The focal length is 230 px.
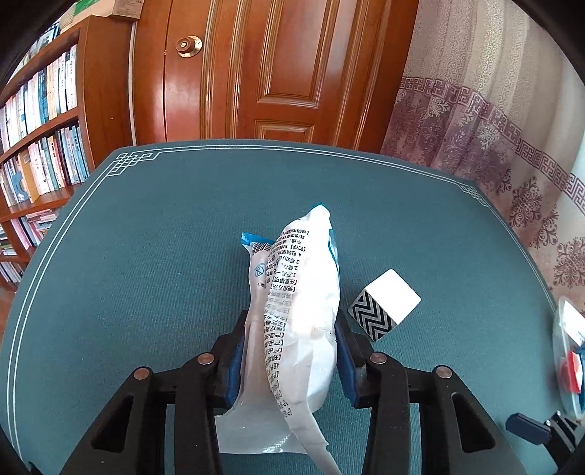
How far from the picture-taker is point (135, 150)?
0.267m

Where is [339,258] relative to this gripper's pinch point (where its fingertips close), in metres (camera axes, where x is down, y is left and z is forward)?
(-0.033, -0.037, 0.050)

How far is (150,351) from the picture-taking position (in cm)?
10.8

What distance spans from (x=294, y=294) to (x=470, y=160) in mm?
533

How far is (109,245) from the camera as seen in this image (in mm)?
150

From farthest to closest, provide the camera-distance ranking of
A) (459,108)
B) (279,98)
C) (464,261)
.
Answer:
(279,98) → (459,108) → (464,261)

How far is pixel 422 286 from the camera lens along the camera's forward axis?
0.571 ft

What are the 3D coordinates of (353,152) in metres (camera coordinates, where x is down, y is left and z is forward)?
(-0.176, -0.100, 0.340)

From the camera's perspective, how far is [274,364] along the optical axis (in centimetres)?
7.4

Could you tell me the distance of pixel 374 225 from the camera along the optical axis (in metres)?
0.217

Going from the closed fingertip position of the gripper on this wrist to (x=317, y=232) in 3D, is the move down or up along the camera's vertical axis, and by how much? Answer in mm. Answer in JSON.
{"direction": "up", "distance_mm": 46}

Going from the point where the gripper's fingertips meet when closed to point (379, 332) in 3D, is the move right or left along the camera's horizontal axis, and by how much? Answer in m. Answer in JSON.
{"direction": "right", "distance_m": 0.053}

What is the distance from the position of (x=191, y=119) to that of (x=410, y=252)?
0.682m

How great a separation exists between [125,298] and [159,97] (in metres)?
0.674

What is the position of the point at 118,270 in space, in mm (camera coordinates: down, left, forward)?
(10, 139, 138)

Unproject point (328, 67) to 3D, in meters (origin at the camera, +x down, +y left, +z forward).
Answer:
(-0.565, -0.102, 0.487)

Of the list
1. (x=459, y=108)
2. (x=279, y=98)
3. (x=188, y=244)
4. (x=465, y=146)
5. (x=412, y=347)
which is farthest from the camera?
(x=279, y=98)

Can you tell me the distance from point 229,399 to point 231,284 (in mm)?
97

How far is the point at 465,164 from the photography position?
0.369m

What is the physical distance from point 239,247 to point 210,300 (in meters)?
0.050

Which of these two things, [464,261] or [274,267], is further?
[464,261]

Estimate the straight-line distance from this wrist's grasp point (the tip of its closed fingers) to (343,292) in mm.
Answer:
47

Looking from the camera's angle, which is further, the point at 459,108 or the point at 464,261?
the point at 459,108

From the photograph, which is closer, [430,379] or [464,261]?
[430,379]

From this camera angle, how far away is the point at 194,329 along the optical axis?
125 millimetres

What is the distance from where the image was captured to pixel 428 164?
1.341 feet
